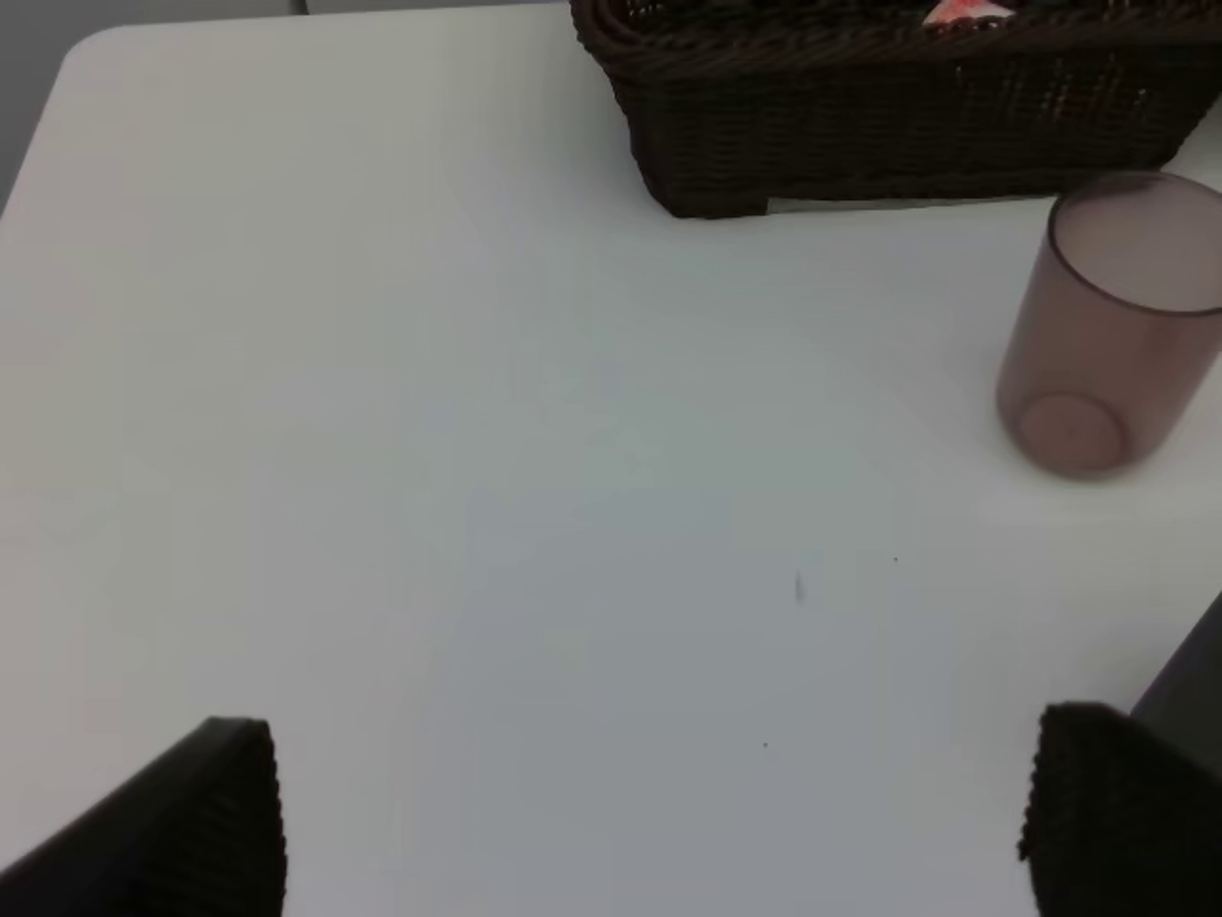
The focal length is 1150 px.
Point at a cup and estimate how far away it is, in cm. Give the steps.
Location: (1117, 321)
Edges: (1072, 478), (1170, 174)
Apparent span = √((1170 − 1072)² + (478 − 174)²) = 319 px
Actual span ≈ 11.8 cm
Depth = focal length × actual span ÷ apparent span = 1150 × 11.8 ÷ 319 = 42.5 cm
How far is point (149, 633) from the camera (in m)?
0.429
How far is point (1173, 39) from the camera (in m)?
0.462
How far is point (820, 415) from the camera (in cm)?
48.6
